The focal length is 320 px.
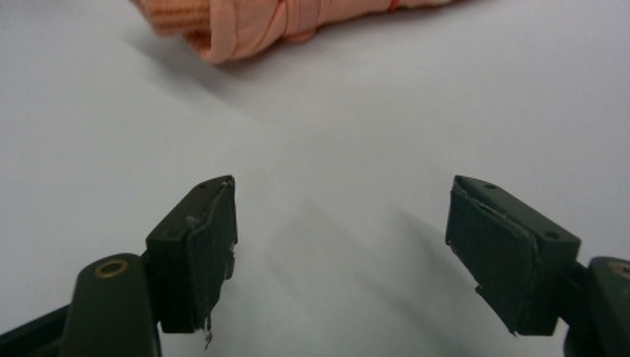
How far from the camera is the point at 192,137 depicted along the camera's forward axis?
0.150m

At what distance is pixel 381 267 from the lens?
0.118 metres

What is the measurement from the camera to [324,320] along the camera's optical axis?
0.360 feet

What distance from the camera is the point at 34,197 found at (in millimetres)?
139

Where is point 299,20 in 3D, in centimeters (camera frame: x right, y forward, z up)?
(-0.7, 15.9, 7.8)

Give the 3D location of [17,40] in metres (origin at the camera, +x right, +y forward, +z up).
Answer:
(-0.176, 0.190, 0.081)

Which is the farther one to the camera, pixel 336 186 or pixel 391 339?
pixel 336 186

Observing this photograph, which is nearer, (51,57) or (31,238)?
(31,238)

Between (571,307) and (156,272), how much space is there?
0.084 meters

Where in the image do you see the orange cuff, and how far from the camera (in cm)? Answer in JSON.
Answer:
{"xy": [245, 30], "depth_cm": 14.4}

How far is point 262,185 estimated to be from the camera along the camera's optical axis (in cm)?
13.5

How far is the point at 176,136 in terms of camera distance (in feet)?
0.494

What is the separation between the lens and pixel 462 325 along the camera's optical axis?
10.7 cm

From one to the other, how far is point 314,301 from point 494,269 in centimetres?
6.0

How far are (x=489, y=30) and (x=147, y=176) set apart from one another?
19.1 centimetres

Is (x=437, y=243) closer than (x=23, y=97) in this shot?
Yes

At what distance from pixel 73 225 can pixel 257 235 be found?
0.253ft

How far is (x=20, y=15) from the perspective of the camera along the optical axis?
202 mm
